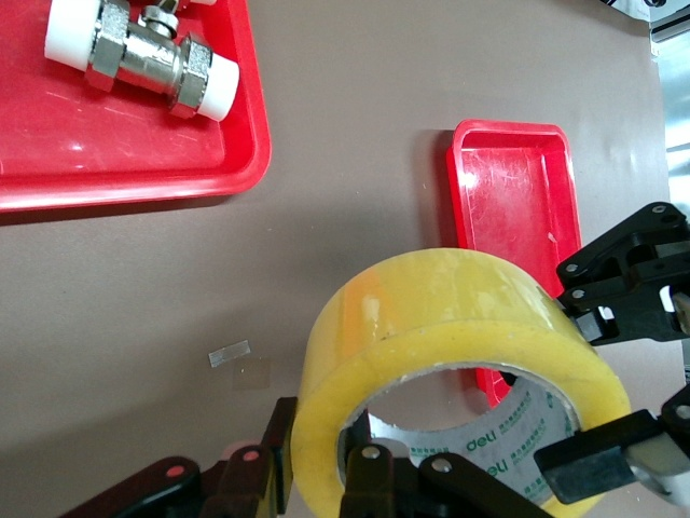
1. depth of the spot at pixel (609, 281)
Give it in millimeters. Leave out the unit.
198
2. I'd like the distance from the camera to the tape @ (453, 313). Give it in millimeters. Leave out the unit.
121
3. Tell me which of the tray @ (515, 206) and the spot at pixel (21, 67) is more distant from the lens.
tray @ (515, 206)
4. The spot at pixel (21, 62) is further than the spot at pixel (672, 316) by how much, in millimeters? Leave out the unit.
71
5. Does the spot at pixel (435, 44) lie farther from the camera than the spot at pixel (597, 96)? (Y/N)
N
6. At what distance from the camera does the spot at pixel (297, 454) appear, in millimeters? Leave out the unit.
137
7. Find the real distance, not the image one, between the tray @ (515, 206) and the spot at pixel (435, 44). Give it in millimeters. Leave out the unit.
243
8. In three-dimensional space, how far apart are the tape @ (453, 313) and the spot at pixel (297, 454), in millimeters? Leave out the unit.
70
